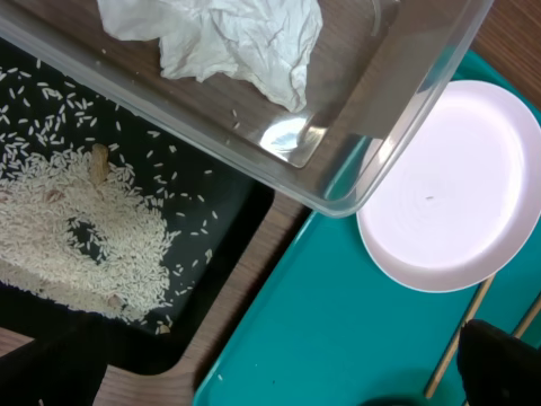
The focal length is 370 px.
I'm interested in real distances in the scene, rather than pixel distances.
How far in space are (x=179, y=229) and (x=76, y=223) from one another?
77 millimetres

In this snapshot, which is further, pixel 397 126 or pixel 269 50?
pixel 269 50

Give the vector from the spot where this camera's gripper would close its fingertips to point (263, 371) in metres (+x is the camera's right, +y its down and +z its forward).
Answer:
(-0.009, 0.124, 0.246)

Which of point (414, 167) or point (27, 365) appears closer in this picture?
point (27, 365)

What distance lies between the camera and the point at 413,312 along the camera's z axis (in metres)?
0.35

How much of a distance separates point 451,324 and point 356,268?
0.420 feet

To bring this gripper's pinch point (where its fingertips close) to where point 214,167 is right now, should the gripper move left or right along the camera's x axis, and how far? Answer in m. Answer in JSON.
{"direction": "left", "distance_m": 0.047}

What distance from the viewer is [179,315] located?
0.32 meters

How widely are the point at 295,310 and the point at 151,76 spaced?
0.23 m

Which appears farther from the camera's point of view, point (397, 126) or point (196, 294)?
point (196, 294)

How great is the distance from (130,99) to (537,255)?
0.41 m

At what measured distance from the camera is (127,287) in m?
0.30

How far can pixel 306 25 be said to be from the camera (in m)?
0.27

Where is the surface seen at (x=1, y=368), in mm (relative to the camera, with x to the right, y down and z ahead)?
(-47, 29, 66)

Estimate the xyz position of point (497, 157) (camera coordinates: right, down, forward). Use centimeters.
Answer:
(21.1, -4.2, 32.9)

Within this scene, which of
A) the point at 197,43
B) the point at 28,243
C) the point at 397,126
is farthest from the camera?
the point at 28,243

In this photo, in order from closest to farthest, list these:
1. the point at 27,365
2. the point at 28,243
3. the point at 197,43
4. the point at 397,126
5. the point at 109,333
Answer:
the point at 27,365 → the point at 397,126 → the point at 197,43 → the point at 28,243 → the point at 109,333

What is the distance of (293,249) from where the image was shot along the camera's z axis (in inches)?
12.18

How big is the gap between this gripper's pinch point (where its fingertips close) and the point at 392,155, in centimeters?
15.0

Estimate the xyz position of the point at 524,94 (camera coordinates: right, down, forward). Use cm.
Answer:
(23.4, -10.0, 32.5)

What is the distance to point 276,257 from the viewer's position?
1.051 ft

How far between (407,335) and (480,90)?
239 millimetres

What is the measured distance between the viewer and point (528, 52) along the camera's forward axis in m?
0.32

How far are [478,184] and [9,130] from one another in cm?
38.6

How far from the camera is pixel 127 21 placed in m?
0.25

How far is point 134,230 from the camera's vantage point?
0.961ft

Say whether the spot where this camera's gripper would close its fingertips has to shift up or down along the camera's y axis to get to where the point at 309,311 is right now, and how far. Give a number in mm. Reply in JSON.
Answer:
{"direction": "down", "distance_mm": 66}
